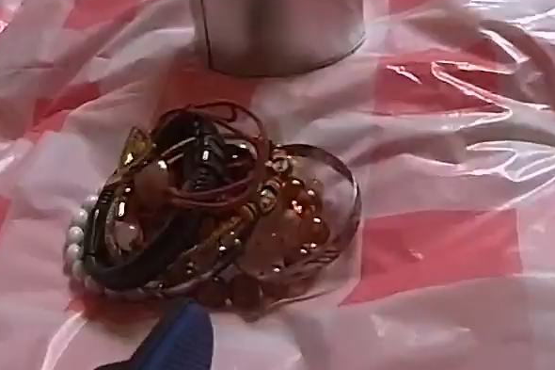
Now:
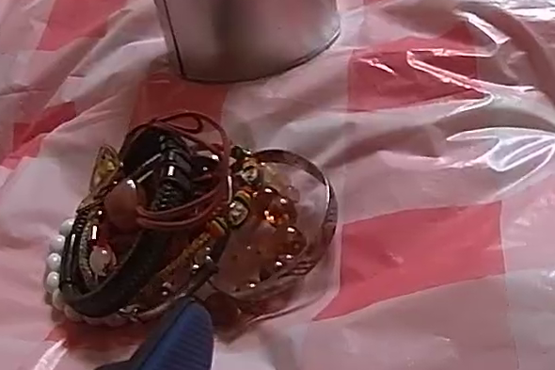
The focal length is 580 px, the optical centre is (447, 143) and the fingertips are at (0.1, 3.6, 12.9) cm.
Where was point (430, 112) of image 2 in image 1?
[452, 121]
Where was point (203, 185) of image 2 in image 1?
[235, 171]
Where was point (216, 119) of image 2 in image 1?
[251, 110]
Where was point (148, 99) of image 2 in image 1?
[175, 86]
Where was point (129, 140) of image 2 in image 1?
[162, 123]
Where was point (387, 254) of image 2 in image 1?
[408, 250]
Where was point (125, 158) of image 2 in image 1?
[158, 140]
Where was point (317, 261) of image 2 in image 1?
[341, 251]
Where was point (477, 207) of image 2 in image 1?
[494, 213]
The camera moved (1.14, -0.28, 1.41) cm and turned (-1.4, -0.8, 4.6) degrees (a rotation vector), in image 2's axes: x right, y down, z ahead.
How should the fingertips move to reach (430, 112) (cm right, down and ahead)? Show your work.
In image 1: (452, 121)
Lens distortion: small
With the camera's turn undone = (452, 121) rotated by (1.4, 0.8, -4.6) degrees = (458, 106)
Parallax in x = 458 − 430 = 28 px
Pixels from centre = 458 − 447 = 11 px
Depth = (focal length × move right − pixels from centre × move ahead) / parallax = (580 × 1.14 − 11 × 1.41) / 28 = (661.2 − 15.51) / 28 = 645.69 / 28 = 23.1 cm
Right of the camera = (x − centre x) × depth / focal length = (430 − 447) × 23.1 / 580 = -0.7 cm
Down from the camera = (y − centre y) × depth / focal length = (112 − 143) × 23.1 / 580 = -1.2 cm
From the fingertips = (right, down, depth) − fingertips = (-0.7, -1.2, 23.1) − (0.1, 3.6, 12.9) = (-0.8, -4.8, 10.2) cm
If I closed now, would that point be between the fingertips? no
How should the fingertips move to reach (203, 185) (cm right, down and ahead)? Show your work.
In image 1: (235, 171)
Lens distortion: too large to triangulate
Estimated depth ≈ 19.0 cm
Right of the camera ≈ -8.6 cm
Down from the camera ≈ 1.5 cm
From the fingertips = (right, down, depth) − fingertips = (-8.6, 1.5, 19.0) − (0.1, 3.6, 12.9) = (-8.7, -2.1, 6.1) cm
If I closed now, would that point be between the fingertips? no
